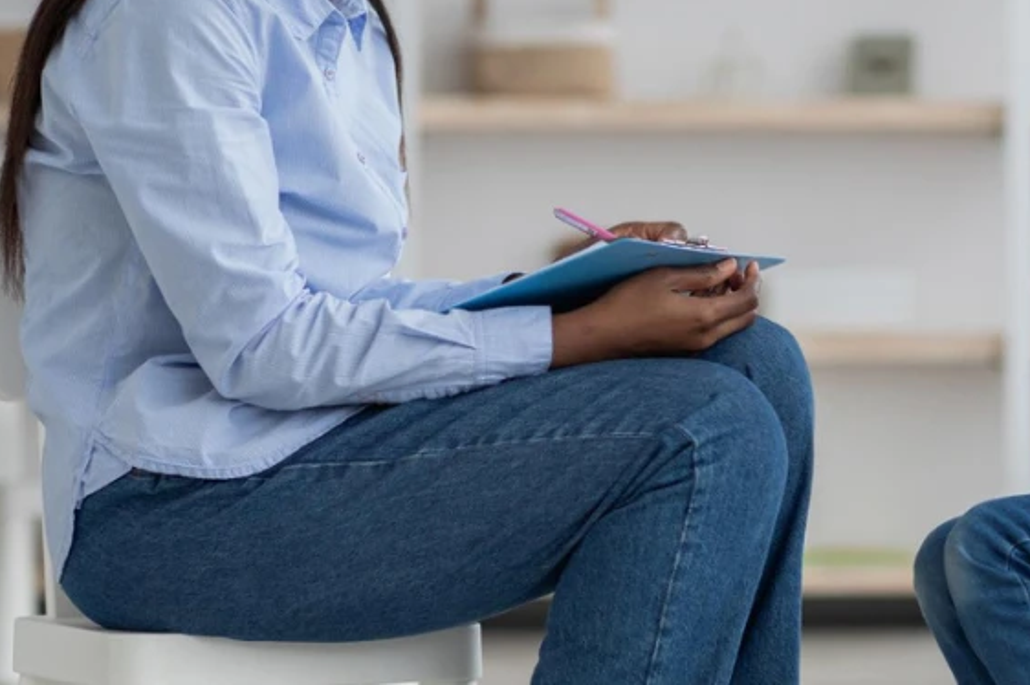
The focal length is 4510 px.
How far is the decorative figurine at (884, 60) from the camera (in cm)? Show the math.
Endpoints: (844, 64), (915, 64)
Actual size ≈ 11.9 cm
Size in pixels = 915 - 844 = 71 px
Distance from the camera = focal length * actual size / size in pixels = 4510 * 11.9 / 71 = 755.9 cm
